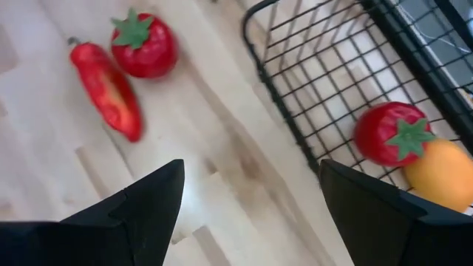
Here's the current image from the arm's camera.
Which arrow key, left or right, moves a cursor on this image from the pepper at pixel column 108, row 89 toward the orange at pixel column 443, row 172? right
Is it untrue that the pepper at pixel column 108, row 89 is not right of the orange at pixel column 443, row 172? no
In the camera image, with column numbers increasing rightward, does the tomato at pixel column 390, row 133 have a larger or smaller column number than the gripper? larger
